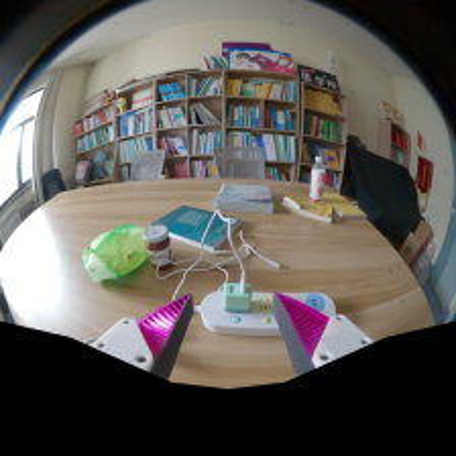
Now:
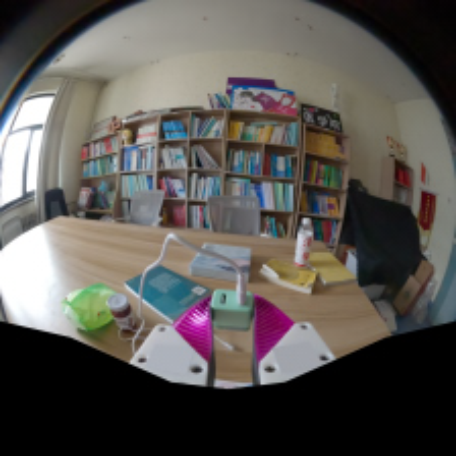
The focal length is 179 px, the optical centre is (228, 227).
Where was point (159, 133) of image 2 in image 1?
[156, 96]
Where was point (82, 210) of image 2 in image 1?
[80, 184]
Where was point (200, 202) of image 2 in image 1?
[202, 157]
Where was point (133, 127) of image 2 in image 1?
[127, 95]
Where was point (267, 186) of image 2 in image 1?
[269, 138]
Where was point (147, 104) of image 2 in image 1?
[140, 73]
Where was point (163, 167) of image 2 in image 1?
[162, 128]
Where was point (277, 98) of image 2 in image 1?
[274, 59]
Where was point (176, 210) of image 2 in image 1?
[178, 167]
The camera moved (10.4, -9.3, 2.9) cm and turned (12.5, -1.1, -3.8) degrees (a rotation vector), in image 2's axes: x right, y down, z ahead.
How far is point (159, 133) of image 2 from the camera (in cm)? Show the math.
Match in image 1: (156, 96)
Lens distortion: too large to triangulate
Depth by eye ≈ 179.8 cm
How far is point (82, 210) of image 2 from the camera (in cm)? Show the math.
Match in image 1: (80, 184)
Lens distortion: too large to triangulate
Depth by eye ≈ 200.5 cm
